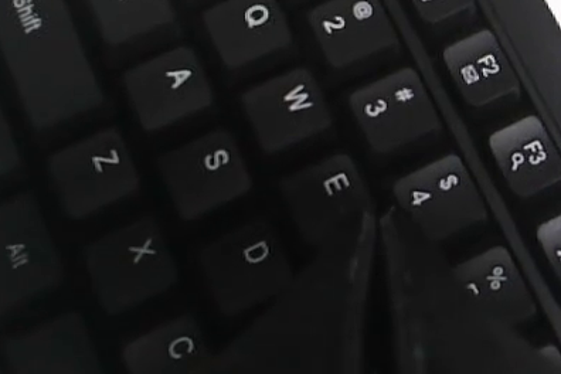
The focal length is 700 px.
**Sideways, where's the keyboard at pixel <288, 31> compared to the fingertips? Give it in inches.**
left 0.7 inches

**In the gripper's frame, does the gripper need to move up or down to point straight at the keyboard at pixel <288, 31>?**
up

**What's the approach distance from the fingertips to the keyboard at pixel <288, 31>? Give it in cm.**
3.5 centimetres

